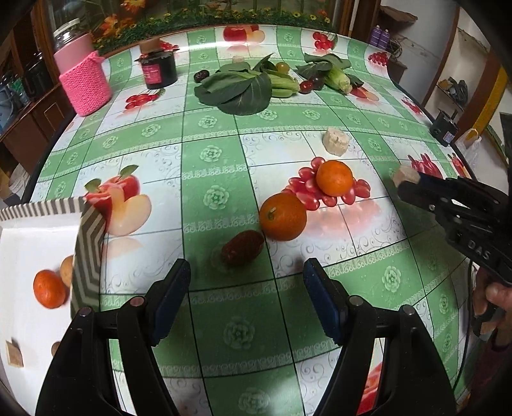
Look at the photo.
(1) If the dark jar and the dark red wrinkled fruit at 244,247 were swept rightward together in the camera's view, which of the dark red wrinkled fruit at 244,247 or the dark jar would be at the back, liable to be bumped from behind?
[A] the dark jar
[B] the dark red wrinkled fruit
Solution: [A] the dark jar
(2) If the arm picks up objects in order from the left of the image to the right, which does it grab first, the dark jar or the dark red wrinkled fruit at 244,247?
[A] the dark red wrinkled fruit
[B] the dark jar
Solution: [B] the dark jar
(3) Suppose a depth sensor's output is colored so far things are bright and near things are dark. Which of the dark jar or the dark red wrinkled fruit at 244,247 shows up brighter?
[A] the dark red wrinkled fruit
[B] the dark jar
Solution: [B] the dark jar
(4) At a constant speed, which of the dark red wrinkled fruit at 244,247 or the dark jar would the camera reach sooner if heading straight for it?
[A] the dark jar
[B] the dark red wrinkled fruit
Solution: [B] the dark red wrinkled fruit
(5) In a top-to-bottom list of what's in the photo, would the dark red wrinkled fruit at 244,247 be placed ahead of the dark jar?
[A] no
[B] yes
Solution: [A] no
